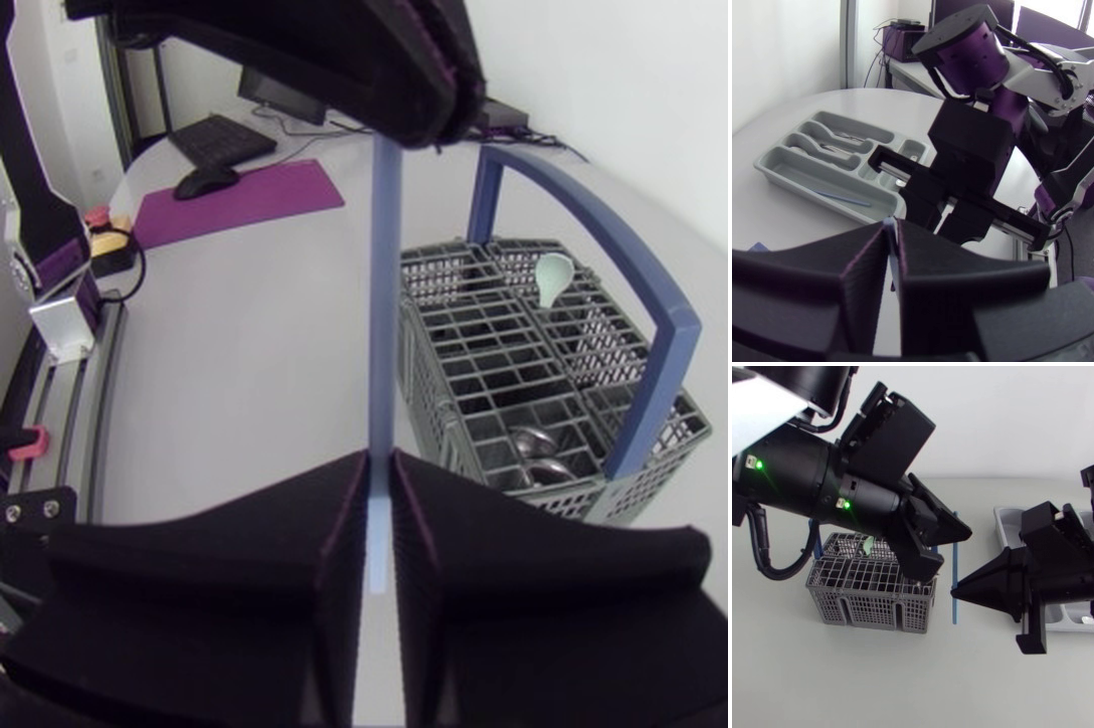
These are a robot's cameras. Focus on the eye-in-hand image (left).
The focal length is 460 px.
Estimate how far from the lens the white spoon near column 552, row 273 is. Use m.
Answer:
0.261m.
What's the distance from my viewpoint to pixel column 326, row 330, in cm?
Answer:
Roughly 46.9cm.
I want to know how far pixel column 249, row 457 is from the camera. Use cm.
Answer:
35.9cm from the camera.
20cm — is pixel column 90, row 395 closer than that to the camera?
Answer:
no
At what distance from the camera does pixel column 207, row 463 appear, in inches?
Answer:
14.0in or so.
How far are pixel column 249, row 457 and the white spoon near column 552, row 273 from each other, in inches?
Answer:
Estimated: 10.4in.
